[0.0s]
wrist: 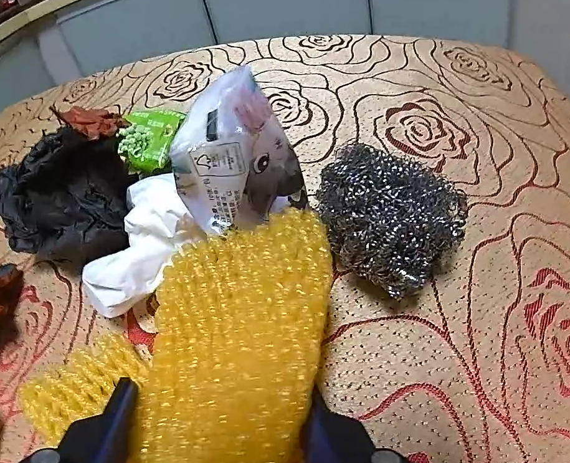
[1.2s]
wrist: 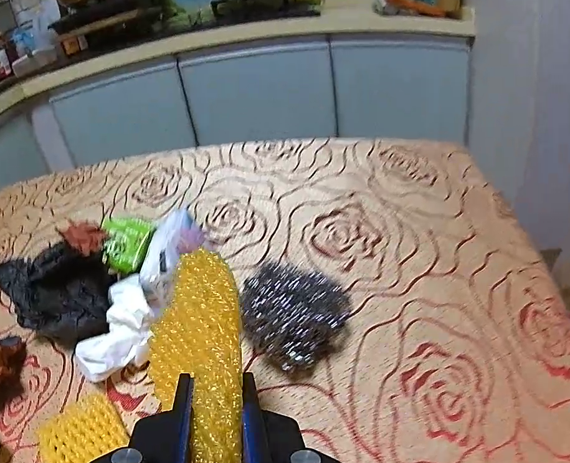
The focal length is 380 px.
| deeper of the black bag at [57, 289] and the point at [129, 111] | the point at [129, 111] |
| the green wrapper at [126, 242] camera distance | 27.7cm |
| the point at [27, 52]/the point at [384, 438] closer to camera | the point at [384, 438] |
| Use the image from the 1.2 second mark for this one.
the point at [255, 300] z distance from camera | 19.2cm |
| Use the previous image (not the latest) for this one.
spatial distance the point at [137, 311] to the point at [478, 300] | 14.3cm |
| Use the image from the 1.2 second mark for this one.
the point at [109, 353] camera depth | 18.8cm |
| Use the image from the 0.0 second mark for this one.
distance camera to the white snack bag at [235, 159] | 11.5cm |
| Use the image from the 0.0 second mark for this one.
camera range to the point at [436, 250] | 13.1cm |
